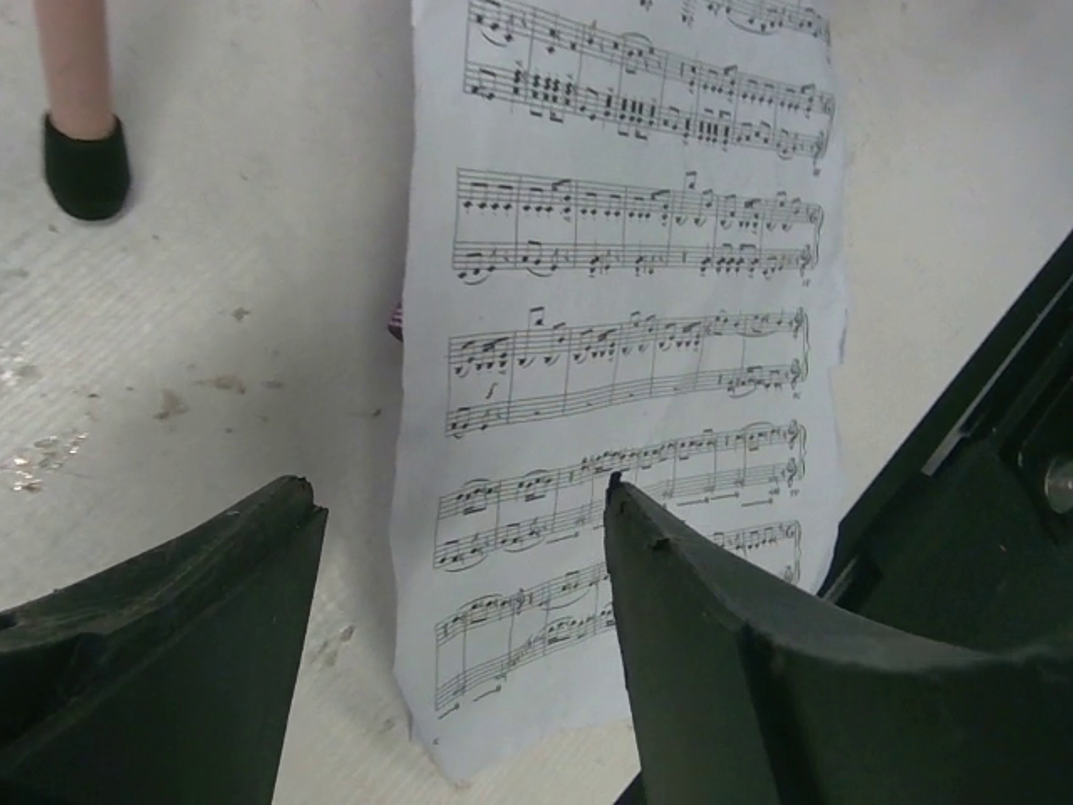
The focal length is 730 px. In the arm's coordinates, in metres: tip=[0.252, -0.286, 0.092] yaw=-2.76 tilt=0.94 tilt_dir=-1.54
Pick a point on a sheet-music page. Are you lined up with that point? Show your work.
Sheet-music page: pixel (626, 292)
Where the gripper would land if lowered vertically: (355, 458)
Error right in the image ~ 0.082 m
Error up in the image ~ 0.053 m
Image right, in the arm's axes = (cos(yaw), sin(yaw)) = (cos(-2.76), sin(-2.76)) = (-0.928, -0.372)
Image up, in the arm's axes = (-sin(yaw), cos(yaw)) = (0.372, -0.928)
Move = error right * image right + error up * image up = 0.082 * (-0.928, -0.372) + 0.053 * (0.372, -0.928) = (-0.056, -0.080) m
New position = tip + move = (0.252, -0.286) + (-0.056, -0.080) = (0.196, -0.366) m
Length of the move = sqrt((-0.056)**2 + (-0.080)**2) = 0.098 m
Lined up (within 0.02 m)? 0.098 >= 0.02, so no
